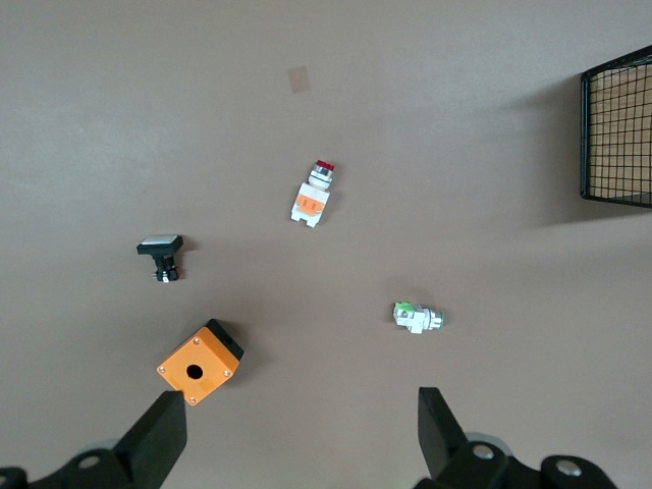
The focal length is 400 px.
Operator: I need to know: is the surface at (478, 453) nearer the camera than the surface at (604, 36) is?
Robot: Yes
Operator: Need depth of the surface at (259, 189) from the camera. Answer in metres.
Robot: 0.520 metres
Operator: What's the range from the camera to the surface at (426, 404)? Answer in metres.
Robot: 0.136 metres
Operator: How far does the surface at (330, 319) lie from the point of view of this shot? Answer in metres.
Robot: 0.557 metres
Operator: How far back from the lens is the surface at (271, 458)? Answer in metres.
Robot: 0.610 metres
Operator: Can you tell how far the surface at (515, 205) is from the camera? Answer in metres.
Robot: 0.514 metres
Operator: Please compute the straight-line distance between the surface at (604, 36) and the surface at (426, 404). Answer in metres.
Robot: 0.540 metres
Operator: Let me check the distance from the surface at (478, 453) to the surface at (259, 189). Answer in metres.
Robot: 0.457 metres
